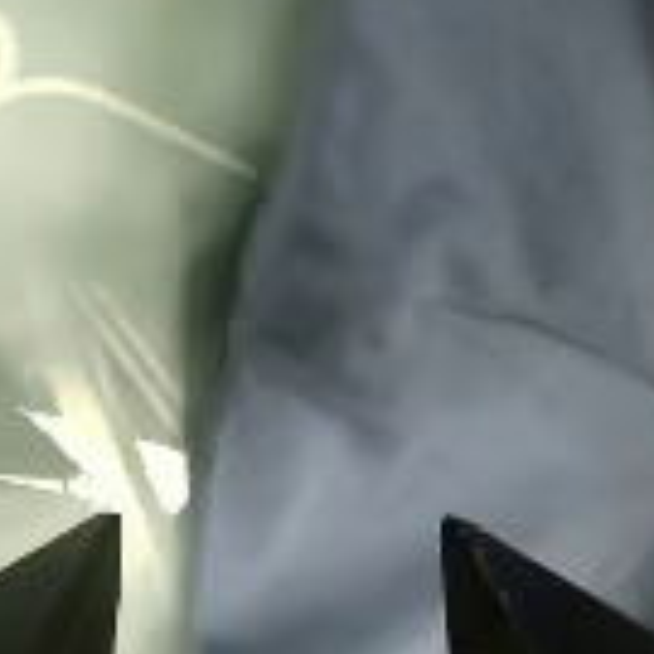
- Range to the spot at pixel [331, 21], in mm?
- 159 mm
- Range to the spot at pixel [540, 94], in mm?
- 196 mm
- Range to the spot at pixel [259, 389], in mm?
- 198 mm
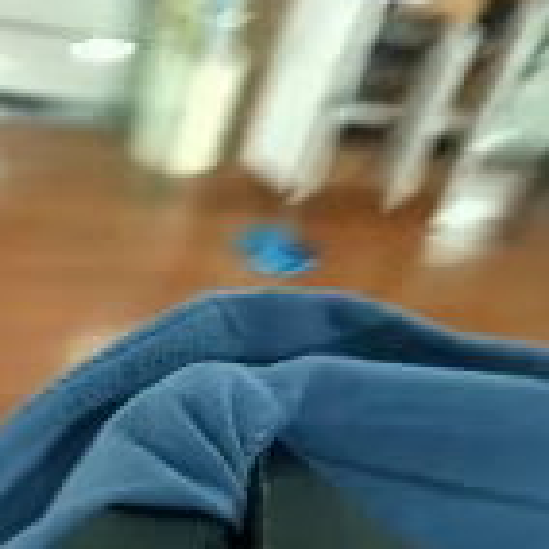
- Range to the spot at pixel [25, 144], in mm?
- 2371 mm
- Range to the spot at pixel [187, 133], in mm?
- 2401 mm
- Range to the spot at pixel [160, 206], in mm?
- 2328 mm
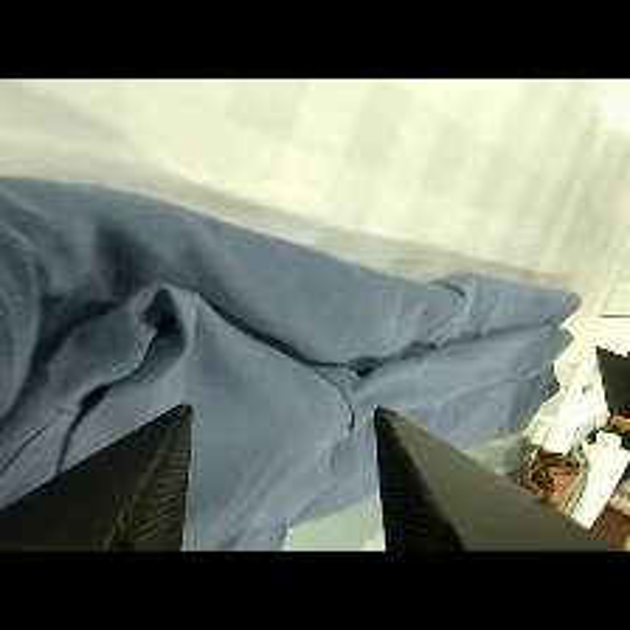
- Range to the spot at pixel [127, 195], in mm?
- 214 mm
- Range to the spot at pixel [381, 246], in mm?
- 354 mm
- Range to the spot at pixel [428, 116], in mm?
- 333 mm
